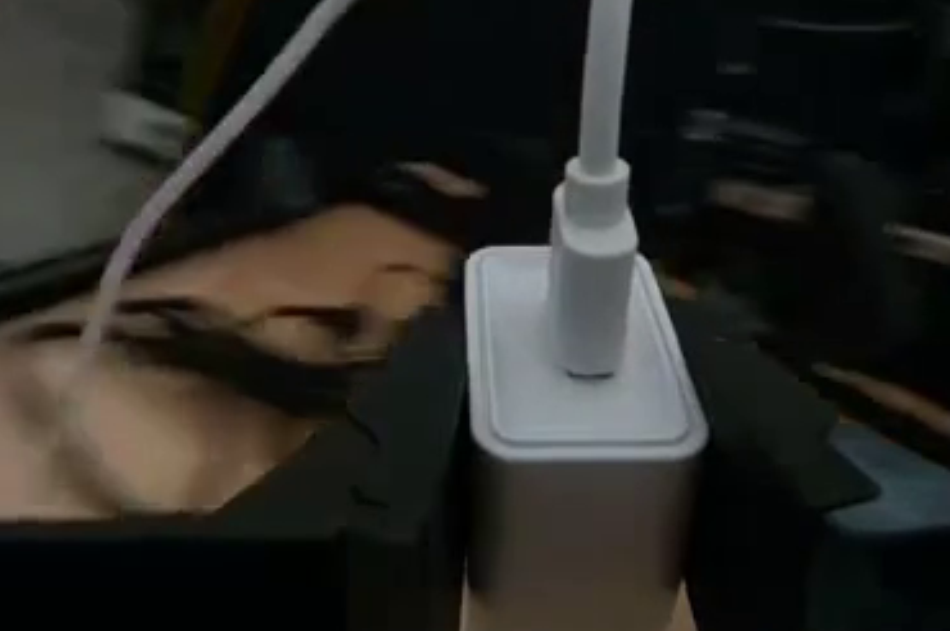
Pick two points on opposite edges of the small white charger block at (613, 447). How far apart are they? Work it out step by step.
Real size ≈ 2.1 cm
Edge pixels: (478, 447), (702, 447)
Size in pixels = 702 - 478 = 224 px
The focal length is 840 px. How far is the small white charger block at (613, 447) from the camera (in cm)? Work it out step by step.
Depth = focal length * real size / size in pixels = 840 * 2.1 / 224 = 7.9 cm
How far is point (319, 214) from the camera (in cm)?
65.6
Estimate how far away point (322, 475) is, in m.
0.063
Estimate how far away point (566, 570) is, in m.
0.082
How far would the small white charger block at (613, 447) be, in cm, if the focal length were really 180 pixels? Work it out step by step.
Depth = focal length * real size / size in pixels = 180 * 2.1 / 224 = 1.7 cm
